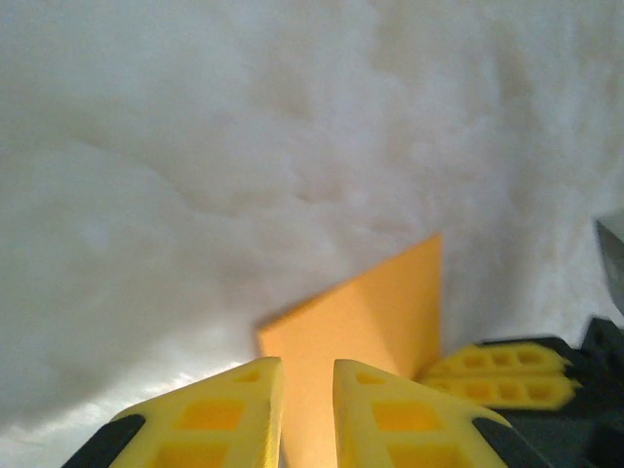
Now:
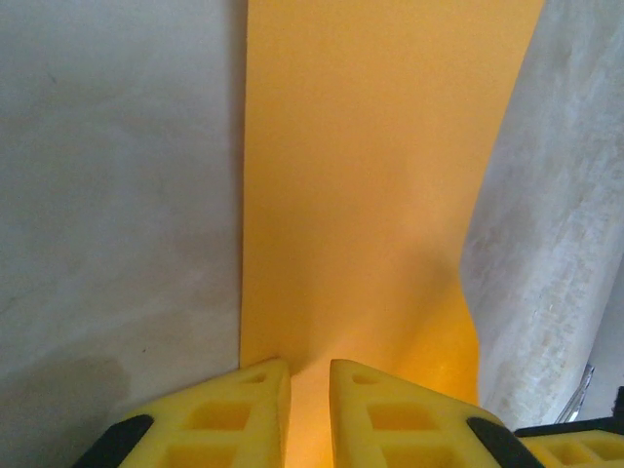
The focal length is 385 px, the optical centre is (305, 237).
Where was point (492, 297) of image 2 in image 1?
hidden
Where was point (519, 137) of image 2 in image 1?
[522, 304]
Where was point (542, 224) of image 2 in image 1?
hidden
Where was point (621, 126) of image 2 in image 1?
[602, 267]
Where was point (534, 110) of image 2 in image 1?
[532, 287]
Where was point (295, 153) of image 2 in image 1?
[419, 349]
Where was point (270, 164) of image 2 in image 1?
[410, 356]
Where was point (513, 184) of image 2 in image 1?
[519, 330]
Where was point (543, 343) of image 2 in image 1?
hidden
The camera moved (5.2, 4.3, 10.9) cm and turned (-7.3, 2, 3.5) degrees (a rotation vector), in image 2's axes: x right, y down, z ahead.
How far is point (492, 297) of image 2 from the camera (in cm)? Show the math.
Same point in image 1: hidden, so can't triangulate
Depth: about 18.3 cm
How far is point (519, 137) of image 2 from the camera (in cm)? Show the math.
Same point in image 1: (522, 304)
Lens distortion: small
Without the rotation = (522, 304) rotated by (7.3, -2, -3.5) degrees = (504, 241)
Shift in y = 241 - 137 = 104 px
Pixels from centre = 241 - 237 = 4 px
Depth = (focal length * move down - pixels from centre * move ahead) / shift = (385 * 4.3 - 4 * 10.9) / 104 = (1655.5 - 43.6) / 104 = 1611.9 / 104 = 15.5 cm
